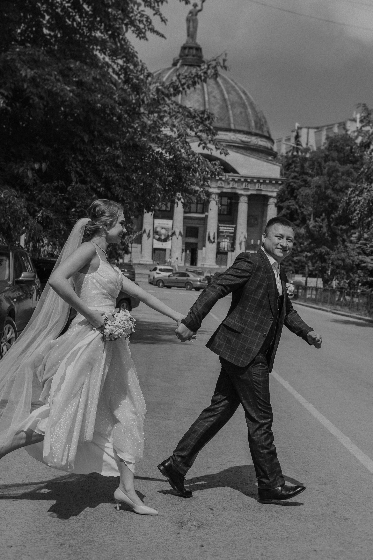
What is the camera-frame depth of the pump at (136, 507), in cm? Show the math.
Edges: (116, 489), (157, 514)
Actual size parallel to the image plane ~ 27.0 cm
Size in pixels = sqrt((157 - 116)**2 + (514 - 489)**2) = 48 px
Focal length ~ 900 px
Depth = focal length * actual size / size in pixels = 900 * 27.0 / 48 = 506.2 cm
